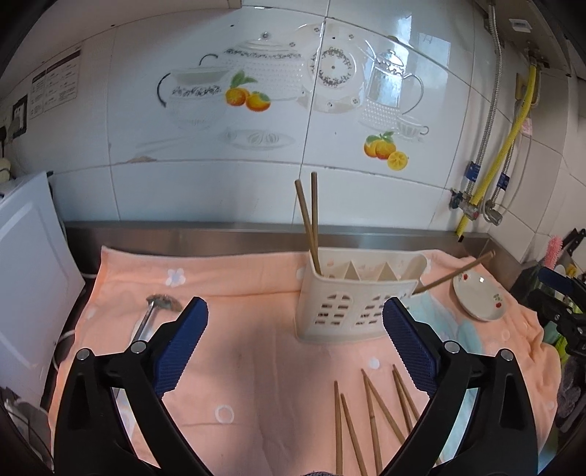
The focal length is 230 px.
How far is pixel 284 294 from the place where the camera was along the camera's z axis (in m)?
0.404

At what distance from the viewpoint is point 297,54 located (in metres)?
0.241

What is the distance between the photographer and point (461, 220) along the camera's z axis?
478 millimetres

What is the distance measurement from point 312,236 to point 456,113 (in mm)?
395

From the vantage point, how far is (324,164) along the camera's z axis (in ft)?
1.141

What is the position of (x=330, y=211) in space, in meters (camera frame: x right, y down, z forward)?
(0.063, -0.045, 0.400)

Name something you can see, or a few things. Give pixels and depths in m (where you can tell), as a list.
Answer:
- peach towel (256, 278): 0.379 m
- metal strainer spoon (162, 301): 0.301 m
- printed notice (55, 86)

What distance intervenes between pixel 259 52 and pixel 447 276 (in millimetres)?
408

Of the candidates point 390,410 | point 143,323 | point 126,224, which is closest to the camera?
point 390,410

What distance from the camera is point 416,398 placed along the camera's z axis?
243mm

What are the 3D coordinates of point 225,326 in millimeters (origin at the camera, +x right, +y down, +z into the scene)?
(-110, 141, 324)

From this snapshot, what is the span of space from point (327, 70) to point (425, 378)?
1.169 ft

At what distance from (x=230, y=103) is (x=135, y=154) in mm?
171

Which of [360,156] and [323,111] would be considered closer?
[323,111]

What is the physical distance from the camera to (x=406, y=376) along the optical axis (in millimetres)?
278

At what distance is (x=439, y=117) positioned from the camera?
32.1 cm

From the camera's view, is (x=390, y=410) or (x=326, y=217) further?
(x=326, y=217)

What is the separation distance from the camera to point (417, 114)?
0.316 metres
